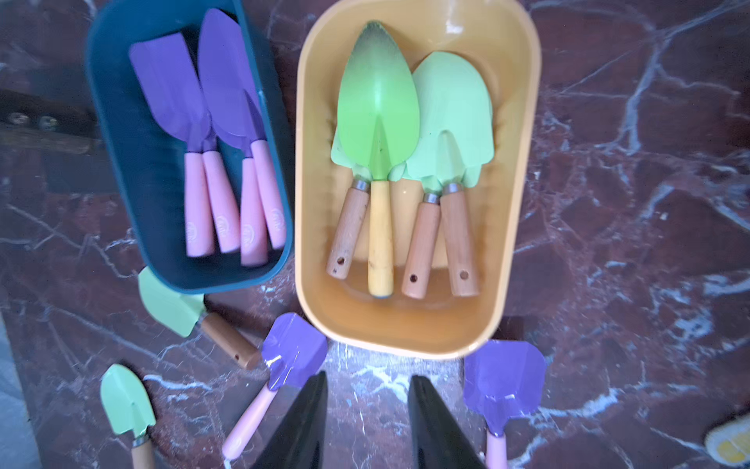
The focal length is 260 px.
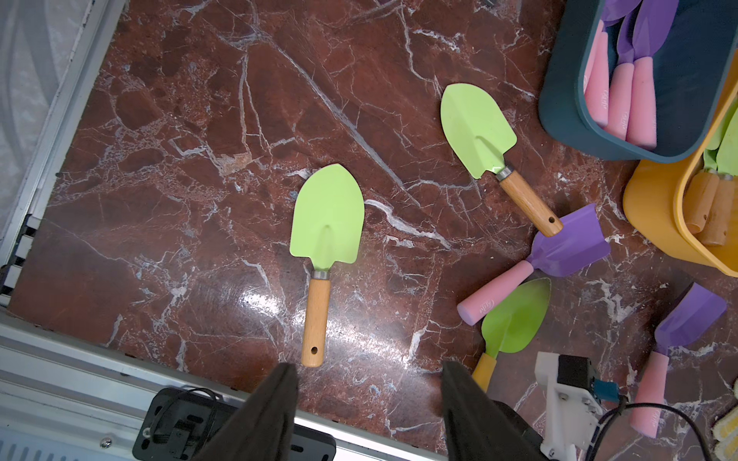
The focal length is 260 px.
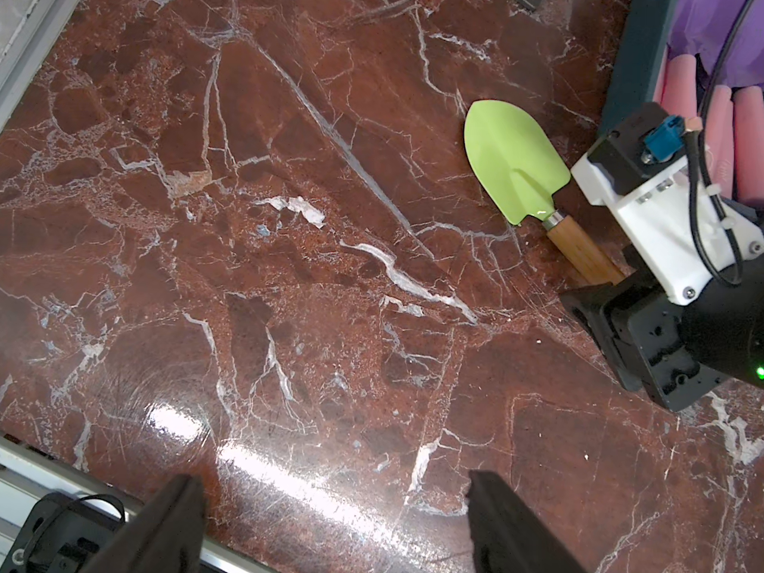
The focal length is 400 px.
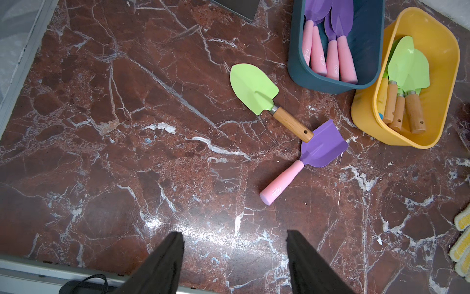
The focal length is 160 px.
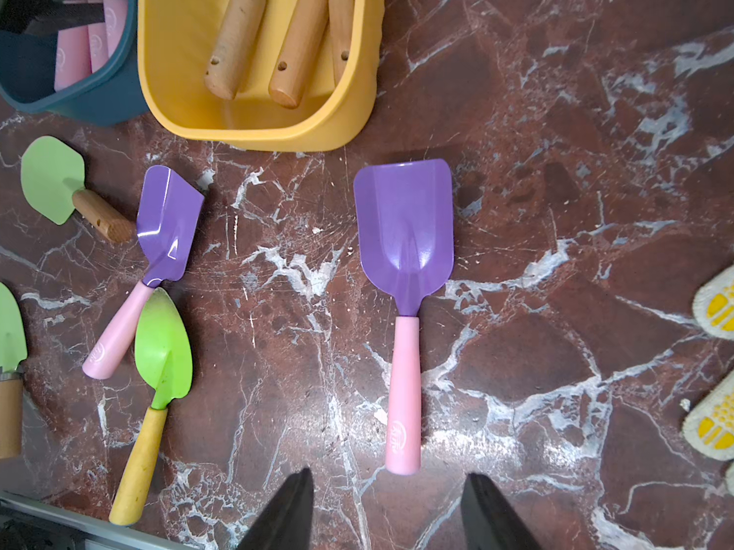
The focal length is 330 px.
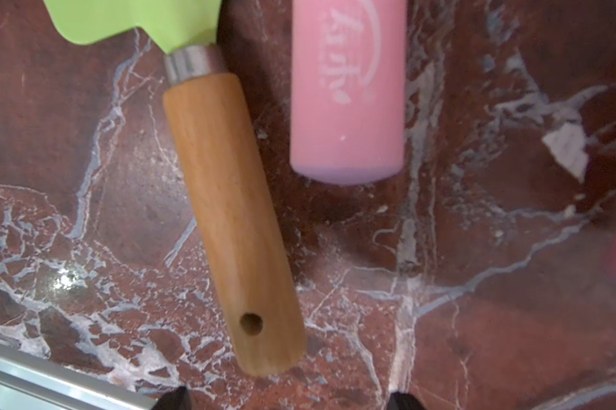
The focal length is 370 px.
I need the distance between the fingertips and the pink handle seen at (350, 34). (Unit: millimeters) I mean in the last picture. 84 mm
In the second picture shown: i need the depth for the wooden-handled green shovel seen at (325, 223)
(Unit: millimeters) 275 mm
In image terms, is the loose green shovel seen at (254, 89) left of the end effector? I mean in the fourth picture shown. no
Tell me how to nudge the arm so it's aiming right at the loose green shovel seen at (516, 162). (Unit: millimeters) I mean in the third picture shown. right: 153 mm and up: 10 mm
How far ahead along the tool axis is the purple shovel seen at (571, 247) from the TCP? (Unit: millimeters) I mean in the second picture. 214 mm
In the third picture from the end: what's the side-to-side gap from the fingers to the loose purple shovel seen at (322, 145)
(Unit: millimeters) right: 179 mm
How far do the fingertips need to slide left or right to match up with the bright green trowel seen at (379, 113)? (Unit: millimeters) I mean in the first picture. right: 9 mm
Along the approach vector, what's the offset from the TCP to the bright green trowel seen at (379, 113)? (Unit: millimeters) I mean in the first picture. 181 mm
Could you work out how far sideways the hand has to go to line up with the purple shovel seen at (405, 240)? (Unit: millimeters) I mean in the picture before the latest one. right: 12 mm
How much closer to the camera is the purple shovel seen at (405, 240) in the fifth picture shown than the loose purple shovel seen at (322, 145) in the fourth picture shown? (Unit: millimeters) 92 mm
